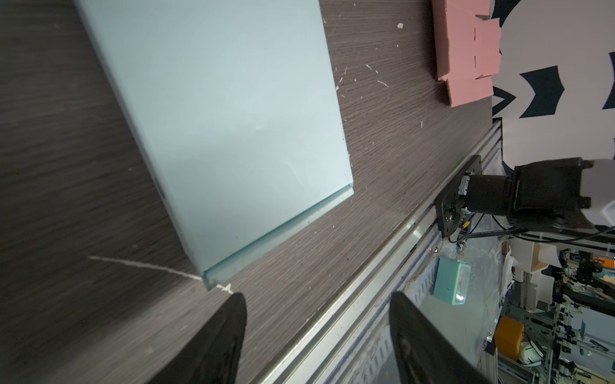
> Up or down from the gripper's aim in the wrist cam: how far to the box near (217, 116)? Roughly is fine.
up by 7 centimeters
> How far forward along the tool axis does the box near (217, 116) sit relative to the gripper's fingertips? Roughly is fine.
roughly 3 centimeters
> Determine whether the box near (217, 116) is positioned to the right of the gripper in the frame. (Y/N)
N
